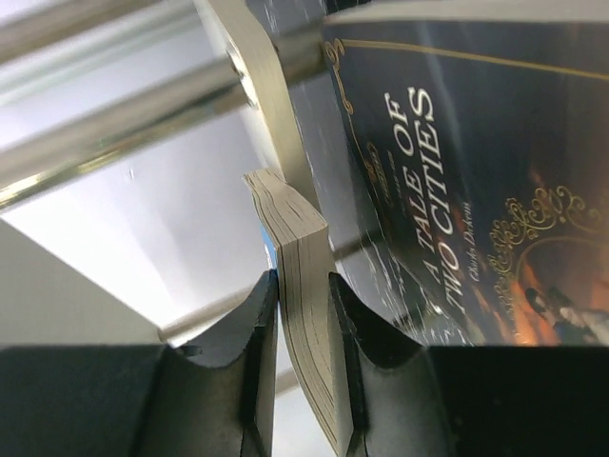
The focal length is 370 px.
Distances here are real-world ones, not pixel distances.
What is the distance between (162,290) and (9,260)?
37.5cm

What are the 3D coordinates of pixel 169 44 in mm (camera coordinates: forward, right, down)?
(622, -233, -317)

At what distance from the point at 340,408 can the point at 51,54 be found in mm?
688

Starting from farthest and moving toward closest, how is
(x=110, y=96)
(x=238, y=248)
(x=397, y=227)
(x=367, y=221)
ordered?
(x=238, y=248) > (x=110, y=96) > (x=367, y=221) > (x=397, y=227)

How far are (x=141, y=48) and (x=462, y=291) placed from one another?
0.66 meters

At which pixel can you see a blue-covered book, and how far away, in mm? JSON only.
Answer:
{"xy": [304, 287], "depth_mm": 143}

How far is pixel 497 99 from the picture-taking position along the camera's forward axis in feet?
0.28

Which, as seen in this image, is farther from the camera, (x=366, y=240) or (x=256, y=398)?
(x=366, y=240)

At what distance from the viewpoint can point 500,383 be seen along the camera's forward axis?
3.2 centimetres

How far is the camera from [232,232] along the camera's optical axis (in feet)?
2.36

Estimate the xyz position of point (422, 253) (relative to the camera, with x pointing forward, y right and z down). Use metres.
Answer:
(0.186, 0.057, 0.011)

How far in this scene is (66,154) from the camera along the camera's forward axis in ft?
0.55

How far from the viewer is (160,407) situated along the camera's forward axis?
0.130ft

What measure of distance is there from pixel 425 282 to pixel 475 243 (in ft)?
0.25

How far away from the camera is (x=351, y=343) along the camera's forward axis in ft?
0.27

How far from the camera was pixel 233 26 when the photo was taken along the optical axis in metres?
0.17

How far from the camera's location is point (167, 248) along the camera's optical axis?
70.2 centimetres

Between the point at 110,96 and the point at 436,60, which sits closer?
the point at 436,60
